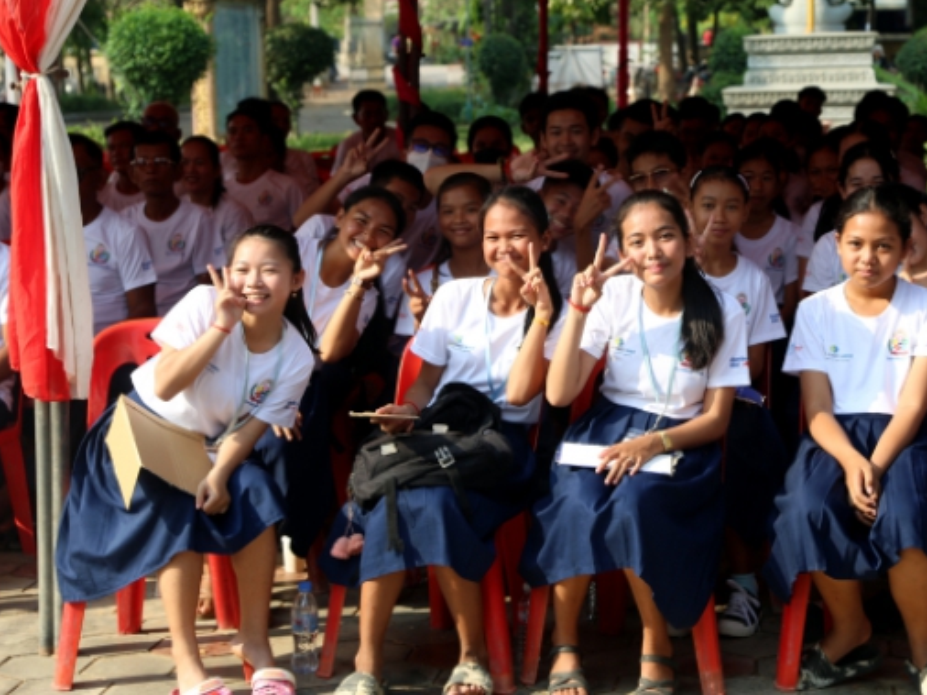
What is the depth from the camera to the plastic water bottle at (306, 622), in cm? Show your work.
Opposite edges: (304, 580), (304, 676)
True size parallel to the image plane ≈ 26.3 cm
Size in pixels = 676 − 580 = 96 px
Focal length ≈ 1400 px
Depth = focal length × true size ÷ size in pixels = 1400 × 26.3 ÷ 96 = 383.5 cm
